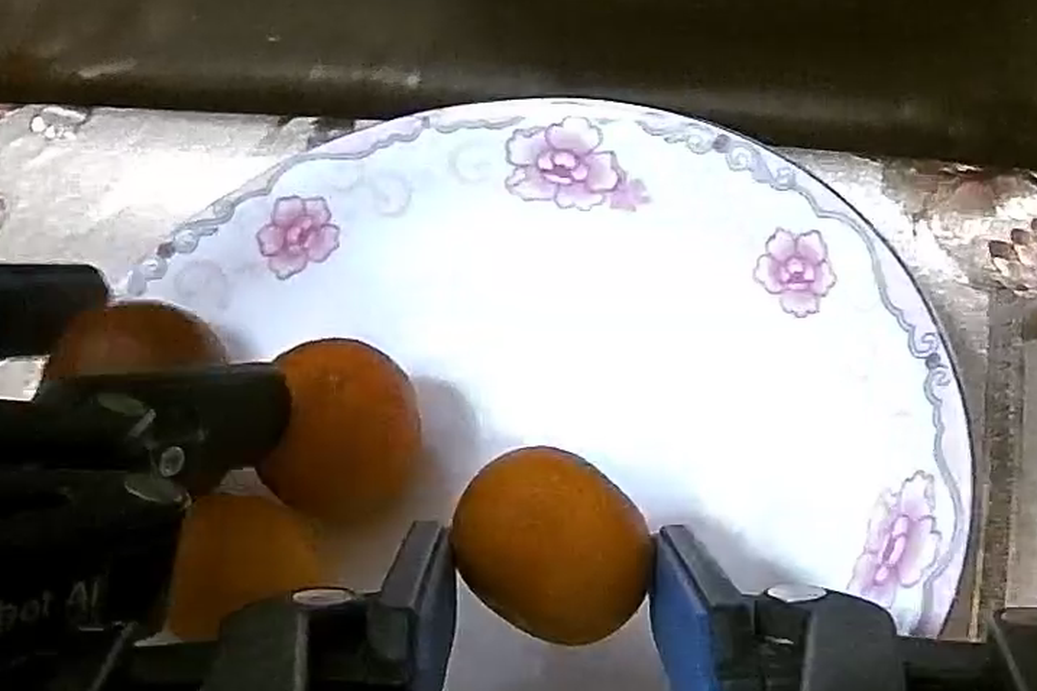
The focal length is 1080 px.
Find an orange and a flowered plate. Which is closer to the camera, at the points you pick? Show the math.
Orange: at (553, 544), depth ~ 13.3 cm
Flowered plate: at (690, 197), depth ~ 22.2 cm
Depths: 13.3 < 22.2
Answer: orange
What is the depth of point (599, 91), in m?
0.259
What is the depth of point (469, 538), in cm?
13.7
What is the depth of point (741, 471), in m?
0.194
